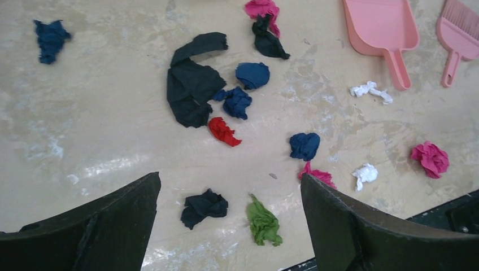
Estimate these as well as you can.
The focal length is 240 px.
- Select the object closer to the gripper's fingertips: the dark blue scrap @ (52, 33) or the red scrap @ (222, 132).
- the red scrap
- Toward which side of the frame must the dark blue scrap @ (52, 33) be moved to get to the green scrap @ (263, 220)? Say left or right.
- right
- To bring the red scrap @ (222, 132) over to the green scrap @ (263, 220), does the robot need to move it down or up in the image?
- down
